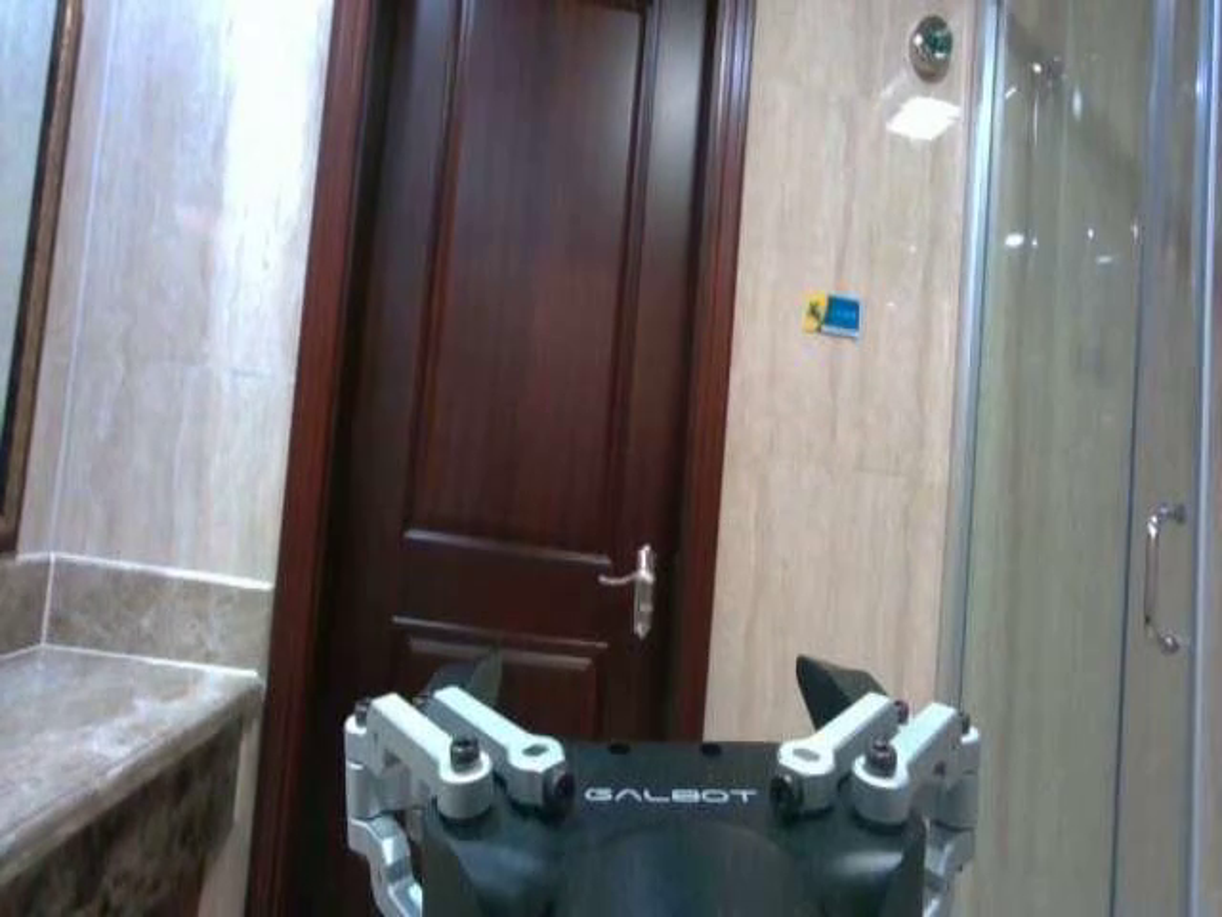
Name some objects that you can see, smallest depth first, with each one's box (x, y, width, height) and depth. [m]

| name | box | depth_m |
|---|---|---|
| glass shower door | [960, 0, 245, 917] | 1.023 |
| framed mirror | [0, 0, 82, 550] | 1.030 |
| blue and yellow sign | [804, 292, 59, 48] | 1.308 |
| dark brown wooden door | [306, 0, 404, 911] | 1.311 |
| round metal wall fixture | [909, 15, 46, 67] | 1.356 |

